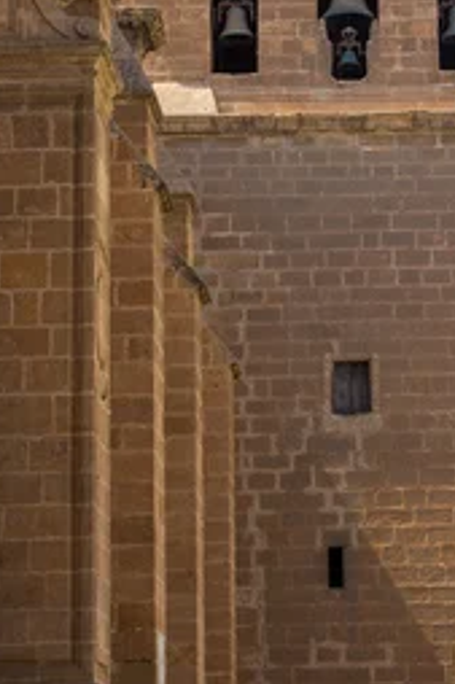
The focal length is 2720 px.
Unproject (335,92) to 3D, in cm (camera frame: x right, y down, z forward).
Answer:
(128, -298, 3243)

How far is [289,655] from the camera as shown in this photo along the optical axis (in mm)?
30861

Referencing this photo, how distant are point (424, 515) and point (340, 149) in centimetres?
446

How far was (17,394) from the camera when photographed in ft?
60.4

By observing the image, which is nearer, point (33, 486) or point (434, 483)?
point (33, 486)

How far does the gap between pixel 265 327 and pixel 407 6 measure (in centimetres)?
434

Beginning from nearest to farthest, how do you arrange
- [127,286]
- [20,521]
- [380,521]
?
[20,521] < [127,286] < [380,521]

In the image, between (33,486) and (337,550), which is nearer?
(33,486)

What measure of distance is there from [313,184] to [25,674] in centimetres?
1474

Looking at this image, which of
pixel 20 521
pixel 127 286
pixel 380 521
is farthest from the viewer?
pixel 380 521

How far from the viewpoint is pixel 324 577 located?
3105 cm

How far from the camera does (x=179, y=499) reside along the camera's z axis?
25104 mm

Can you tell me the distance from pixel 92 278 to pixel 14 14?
1.96 meters

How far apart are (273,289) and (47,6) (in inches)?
520

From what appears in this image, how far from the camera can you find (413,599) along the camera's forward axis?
30862mm

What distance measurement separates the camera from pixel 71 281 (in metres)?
18.5

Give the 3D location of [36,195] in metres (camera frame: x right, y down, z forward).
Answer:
(-1.30, -1.00, 18.61)

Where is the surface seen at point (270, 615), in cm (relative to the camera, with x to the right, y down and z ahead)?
(49, 309, 3102)

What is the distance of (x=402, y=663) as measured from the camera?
30.7 m

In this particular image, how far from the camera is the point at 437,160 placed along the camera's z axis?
31886mm

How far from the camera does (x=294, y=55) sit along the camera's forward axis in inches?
1281

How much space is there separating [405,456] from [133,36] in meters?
7.43
